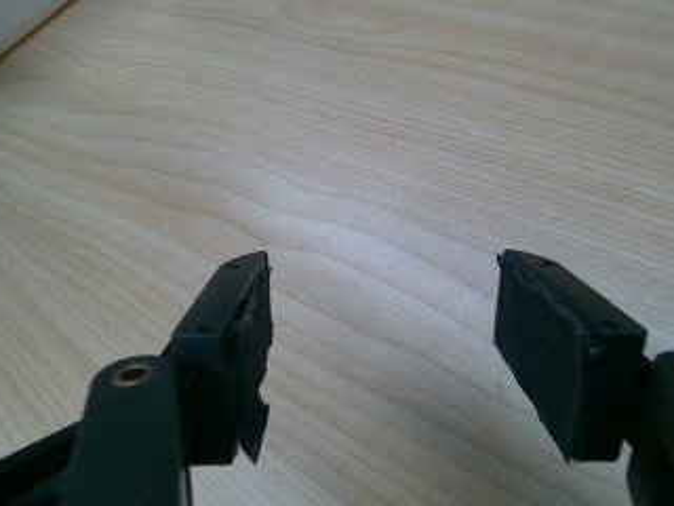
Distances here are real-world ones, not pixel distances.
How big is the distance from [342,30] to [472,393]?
0.185 m

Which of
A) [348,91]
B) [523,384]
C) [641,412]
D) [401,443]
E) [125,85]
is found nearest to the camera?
[641,412]

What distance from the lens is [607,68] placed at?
0.583 feet

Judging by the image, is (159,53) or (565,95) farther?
(159,53)

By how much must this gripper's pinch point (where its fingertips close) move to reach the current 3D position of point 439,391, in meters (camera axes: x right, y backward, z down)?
(0.019, -0.019, 0.033)

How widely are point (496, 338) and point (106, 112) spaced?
22.7cm

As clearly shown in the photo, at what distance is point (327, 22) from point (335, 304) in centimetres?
16.1

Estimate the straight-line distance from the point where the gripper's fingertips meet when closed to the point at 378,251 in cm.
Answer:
4.8

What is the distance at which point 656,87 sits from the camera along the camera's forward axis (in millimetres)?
168

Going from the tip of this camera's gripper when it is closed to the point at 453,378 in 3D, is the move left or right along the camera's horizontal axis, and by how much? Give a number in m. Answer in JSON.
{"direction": "right", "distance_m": 0.023}

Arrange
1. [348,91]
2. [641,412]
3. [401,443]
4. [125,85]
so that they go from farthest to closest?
[125,85] → [348,91] → [401,443] → [641,412]

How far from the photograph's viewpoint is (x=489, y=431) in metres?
0.123

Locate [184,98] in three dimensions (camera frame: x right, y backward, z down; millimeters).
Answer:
(-77, -231, -78)

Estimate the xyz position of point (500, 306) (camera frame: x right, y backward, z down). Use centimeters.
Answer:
(3.5, -9.8, 1.2)

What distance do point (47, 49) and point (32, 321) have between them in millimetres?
202

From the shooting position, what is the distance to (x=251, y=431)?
0.078 metres

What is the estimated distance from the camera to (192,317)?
74 mm

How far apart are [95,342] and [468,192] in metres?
0.144

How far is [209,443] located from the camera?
0.072m

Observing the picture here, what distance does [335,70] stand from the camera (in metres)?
0.215

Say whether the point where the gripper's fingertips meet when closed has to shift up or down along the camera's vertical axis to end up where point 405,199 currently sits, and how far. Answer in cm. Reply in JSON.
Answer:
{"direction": "up", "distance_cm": 2.6}

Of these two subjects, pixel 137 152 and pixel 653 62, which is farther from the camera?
pixel 137 152

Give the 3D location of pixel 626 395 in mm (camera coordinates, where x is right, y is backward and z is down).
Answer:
(43, -67, 21)

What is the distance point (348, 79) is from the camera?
0.210 m

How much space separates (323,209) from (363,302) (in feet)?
0.140

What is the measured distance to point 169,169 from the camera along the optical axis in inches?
8.08
